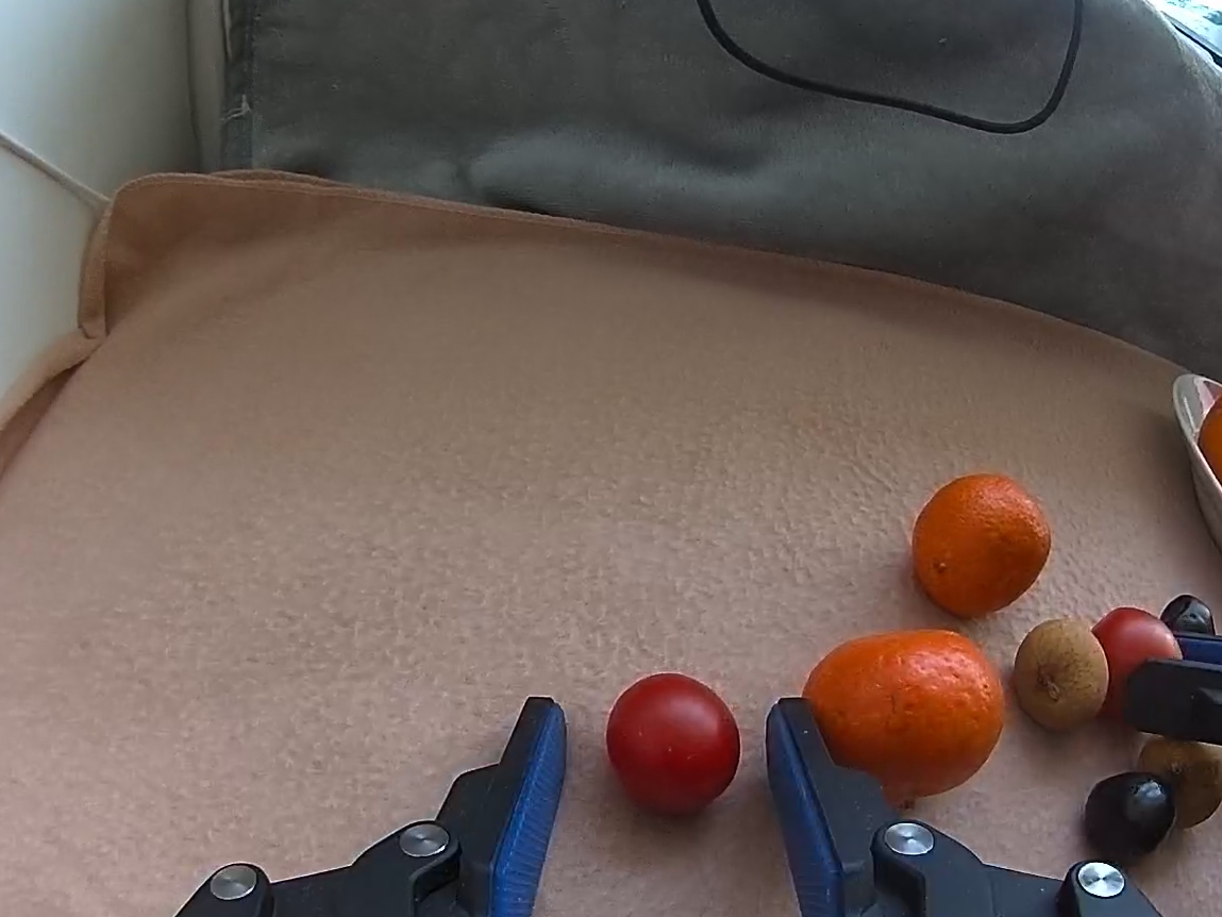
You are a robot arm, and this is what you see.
[request] To spot the peach cloth located at [415, 480] near the end of an edge-to-edge sweep of the photo, should the sweep begin at the right or left edge?
[1] right
[2] left
[reply] 1
[request] If a caption for this image read 'the tangerine located at [906, 711] is on the right, the small red tomato located at [672, 743] is on the left', would the caption contain an error?
[1] no
[2] yes
[reply] 1
[request] If the photo were mistakenly rotated 180 degrees and then flipped top-to-bottom, which side of centre would the peach cloth located at [415, 480] be on, left or right?
[1] right
[2] left
[reply] 1
[request] If the image is cropped to the columns between its left edge and the small red tomato located at [672, 743]'s center, is the tangerine located at [906, 711]'s center inside the crop?
[1] no
[2] yes
[reply] 1
